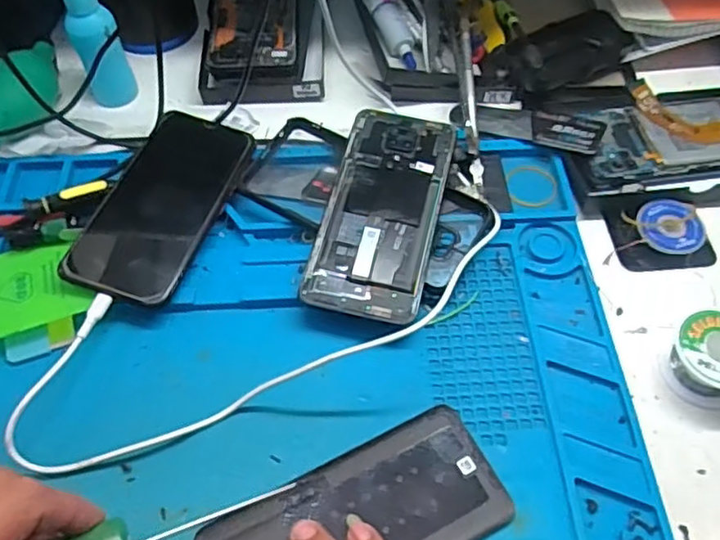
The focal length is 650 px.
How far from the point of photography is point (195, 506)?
1.162 ft

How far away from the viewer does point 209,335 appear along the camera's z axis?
41.1 cm

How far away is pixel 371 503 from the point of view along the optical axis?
0.350 m

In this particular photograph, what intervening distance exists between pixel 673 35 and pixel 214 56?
379mm

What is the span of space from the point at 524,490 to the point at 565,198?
0.697 feet

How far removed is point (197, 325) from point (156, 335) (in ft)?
0.084

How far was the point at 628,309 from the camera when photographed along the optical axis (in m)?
0.426

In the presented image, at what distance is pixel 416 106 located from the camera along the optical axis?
0.532m

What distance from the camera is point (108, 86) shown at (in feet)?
1.736

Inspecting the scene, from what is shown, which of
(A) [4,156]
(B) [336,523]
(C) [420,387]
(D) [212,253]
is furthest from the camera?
(A) [4,156]

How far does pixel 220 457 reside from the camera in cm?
36.8

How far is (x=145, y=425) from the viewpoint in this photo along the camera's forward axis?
38.7cm

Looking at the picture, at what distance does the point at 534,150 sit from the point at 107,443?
0.361 metres

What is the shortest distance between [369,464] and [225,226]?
19.7 cm

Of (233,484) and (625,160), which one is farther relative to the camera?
(625,160)

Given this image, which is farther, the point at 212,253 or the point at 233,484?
the point at 212,253

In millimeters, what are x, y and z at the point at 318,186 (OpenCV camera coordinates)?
(-30, -61, 472)

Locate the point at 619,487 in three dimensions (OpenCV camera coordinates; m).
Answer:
(0.143, 0.119, 0.355)

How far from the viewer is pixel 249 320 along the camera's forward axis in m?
0.414

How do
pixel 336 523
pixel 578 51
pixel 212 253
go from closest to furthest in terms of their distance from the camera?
pixel 336 523 → pixel 212 253 → pixel 578 51

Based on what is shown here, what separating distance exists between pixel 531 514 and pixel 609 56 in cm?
38.3

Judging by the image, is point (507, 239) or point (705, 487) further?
point (507, 239)

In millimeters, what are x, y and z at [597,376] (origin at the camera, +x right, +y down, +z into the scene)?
(144, 65, 392)
